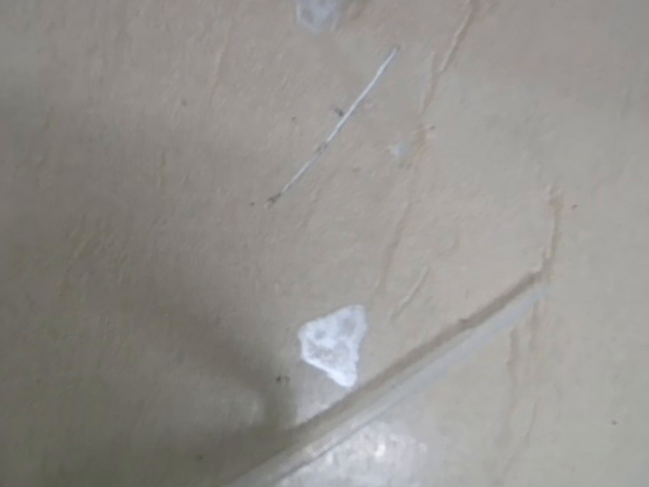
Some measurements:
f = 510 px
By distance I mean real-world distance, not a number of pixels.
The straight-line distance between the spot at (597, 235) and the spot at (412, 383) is two inches.
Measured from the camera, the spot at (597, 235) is six inches away.
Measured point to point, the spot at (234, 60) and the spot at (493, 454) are four inches apart.
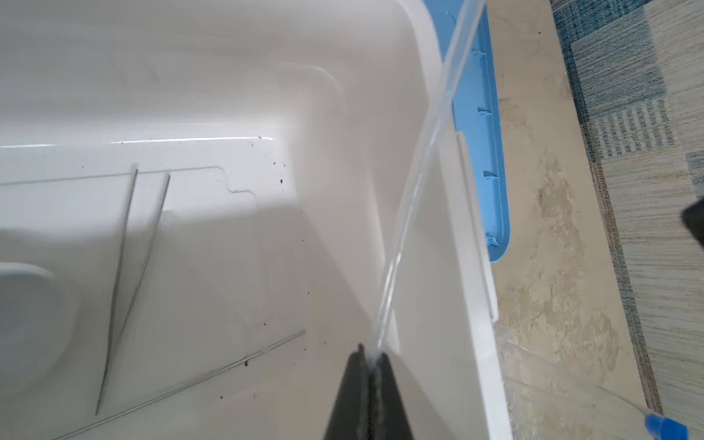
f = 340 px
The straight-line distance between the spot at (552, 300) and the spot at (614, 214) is nine inches.
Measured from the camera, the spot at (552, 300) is seventeen inches away.
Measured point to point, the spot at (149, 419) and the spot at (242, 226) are five inches apart.
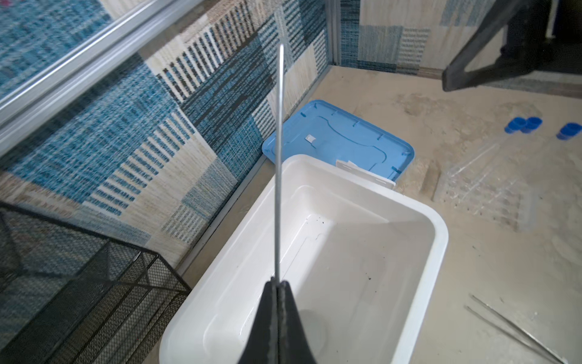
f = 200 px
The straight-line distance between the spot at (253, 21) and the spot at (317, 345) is twenty-four inches.
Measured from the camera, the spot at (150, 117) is fourteen inches away.
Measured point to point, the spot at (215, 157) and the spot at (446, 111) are twenty-three inches apart.
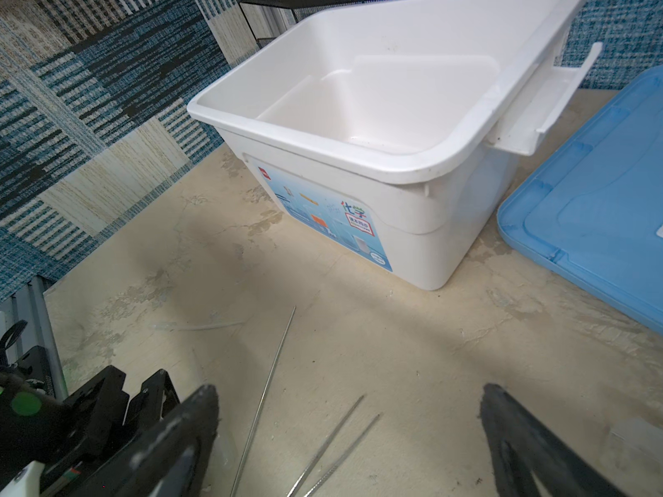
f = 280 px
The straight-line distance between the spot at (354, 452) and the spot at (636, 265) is eleven inches.
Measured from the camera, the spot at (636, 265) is nine inches away.
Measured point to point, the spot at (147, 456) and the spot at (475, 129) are seven inches apart.
